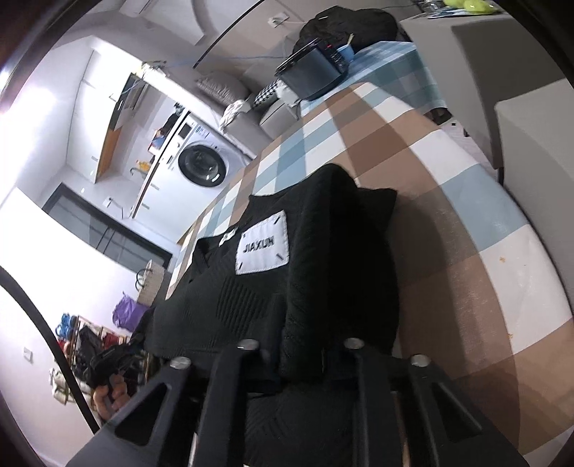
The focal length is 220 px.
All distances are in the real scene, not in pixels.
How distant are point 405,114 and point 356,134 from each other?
7.5cm

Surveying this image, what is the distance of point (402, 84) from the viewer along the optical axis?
59.5cm

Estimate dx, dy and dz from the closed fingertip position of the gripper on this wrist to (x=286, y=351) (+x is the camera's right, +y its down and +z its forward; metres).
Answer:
(-0.005, 0.005, -0.049)

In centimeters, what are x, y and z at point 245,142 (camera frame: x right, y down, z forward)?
(-43.3, -90.3, 170.0)

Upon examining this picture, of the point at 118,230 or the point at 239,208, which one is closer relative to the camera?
the point at 239,208

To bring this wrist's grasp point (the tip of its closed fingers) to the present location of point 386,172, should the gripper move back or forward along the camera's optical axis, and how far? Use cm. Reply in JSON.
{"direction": "forward", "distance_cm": 5.6}

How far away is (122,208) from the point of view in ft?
8.62

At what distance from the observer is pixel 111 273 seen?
1713mm

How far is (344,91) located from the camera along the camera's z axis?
0.38 metres

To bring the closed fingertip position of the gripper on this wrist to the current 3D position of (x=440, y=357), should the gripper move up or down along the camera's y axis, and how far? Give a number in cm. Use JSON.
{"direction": "down", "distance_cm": 2.3}

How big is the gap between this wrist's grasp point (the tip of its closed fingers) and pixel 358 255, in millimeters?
51

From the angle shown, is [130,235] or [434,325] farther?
[130,235]

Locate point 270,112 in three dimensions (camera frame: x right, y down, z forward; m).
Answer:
(-0.213, -1.108, 1.551)

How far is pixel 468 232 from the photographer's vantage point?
108mm

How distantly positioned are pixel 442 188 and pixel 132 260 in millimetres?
3612

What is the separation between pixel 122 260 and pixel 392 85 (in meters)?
3.60

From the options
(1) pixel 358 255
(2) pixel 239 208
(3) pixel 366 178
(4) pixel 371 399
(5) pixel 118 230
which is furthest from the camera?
(5) pixel 118 230

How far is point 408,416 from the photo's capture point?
50 mm

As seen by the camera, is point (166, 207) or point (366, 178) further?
point (166, 207)

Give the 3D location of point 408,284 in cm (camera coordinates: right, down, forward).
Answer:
(7.1, 2.4, 12.6)

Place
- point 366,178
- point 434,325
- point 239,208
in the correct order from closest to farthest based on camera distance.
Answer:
point 434,325
point 366,178
point 239,208

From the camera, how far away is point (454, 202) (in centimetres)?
12.4

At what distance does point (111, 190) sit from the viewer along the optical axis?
2481 millimetres

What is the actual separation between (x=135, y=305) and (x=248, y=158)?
1.82m

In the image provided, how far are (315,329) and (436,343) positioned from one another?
7.2 cm

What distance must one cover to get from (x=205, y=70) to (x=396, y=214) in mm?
2753

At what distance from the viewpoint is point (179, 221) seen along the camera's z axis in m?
2.89
